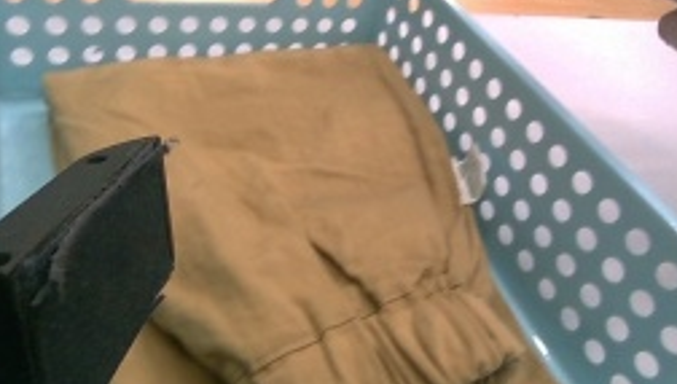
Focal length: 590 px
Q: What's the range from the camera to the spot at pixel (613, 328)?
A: That's 0.213m.
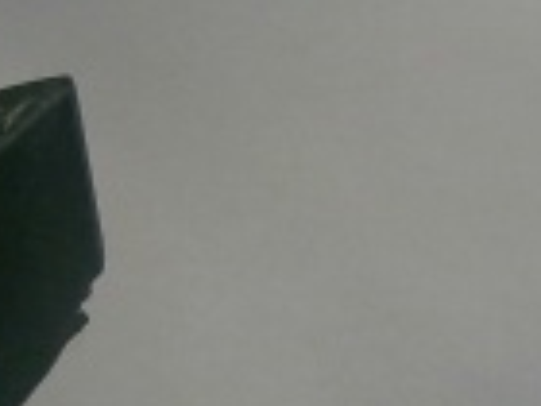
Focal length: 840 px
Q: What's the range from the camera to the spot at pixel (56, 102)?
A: That's 0.084m.
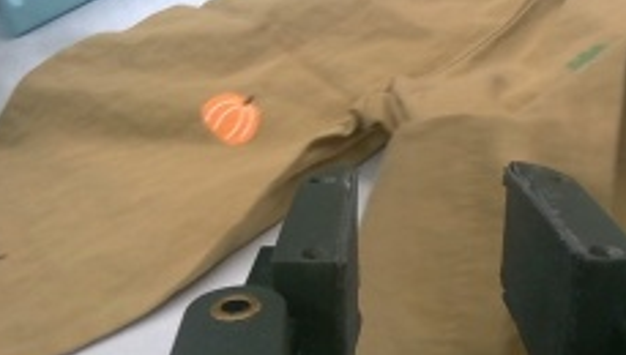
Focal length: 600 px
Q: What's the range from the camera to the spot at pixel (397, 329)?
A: That's 0.156m.
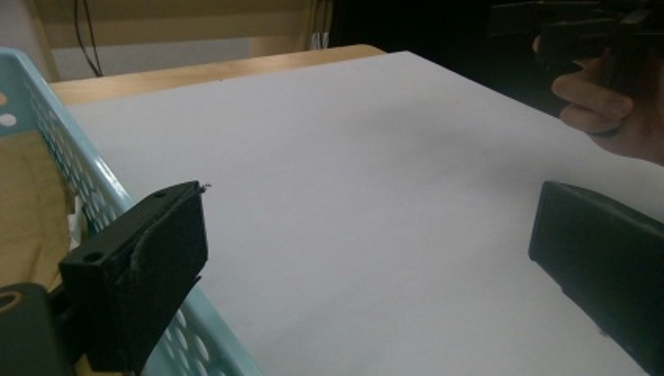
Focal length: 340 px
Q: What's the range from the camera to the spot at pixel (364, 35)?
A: That's 1.436m.
